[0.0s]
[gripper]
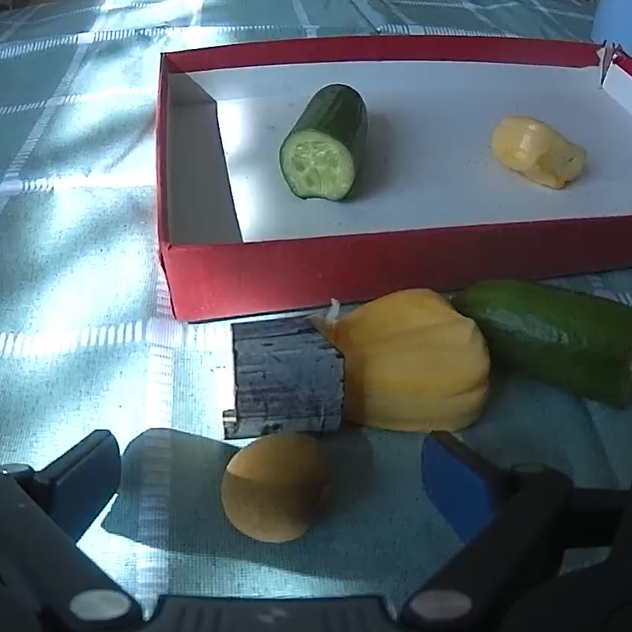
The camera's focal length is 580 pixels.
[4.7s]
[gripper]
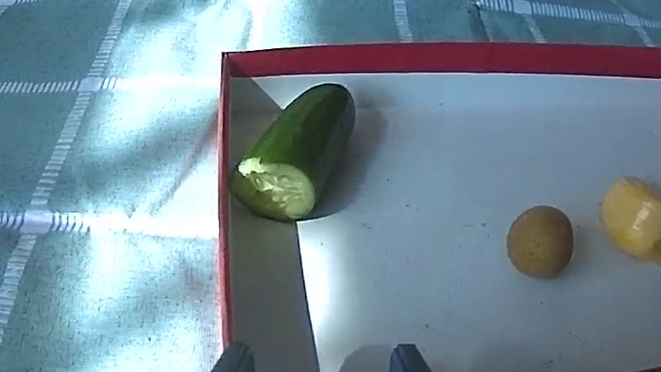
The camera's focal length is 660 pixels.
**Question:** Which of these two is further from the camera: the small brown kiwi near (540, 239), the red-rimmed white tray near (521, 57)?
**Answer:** red-rimmed white tray

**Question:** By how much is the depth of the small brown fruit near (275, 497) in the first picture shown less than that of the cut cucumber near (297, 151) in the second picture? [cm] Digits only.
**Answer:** 11.5

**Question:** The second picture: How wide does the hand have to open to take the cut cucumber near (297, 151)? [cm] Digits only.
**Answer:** 3.2

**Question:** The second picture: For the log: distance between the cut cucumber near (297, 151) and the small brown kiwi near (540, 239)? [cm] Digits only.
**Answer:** 9.9

